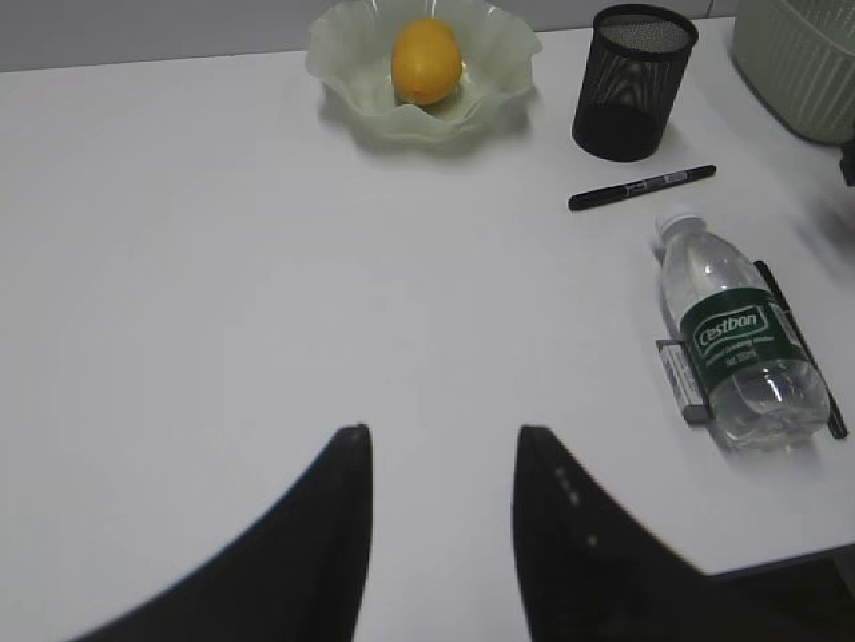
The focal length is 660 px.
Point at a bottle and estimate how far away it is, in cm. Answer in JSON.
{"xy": [767, 393], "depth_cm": 35.7}
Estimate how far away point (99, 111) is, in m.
0.590
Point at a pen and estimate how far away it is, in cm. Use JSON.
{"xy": [609, 194], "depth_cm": 52.6}
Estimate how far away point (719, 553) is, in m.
0.347
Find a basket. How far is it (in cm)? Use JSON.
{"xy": [794, 46], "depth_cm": 57.5}
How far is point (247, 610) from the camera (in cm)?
6.5
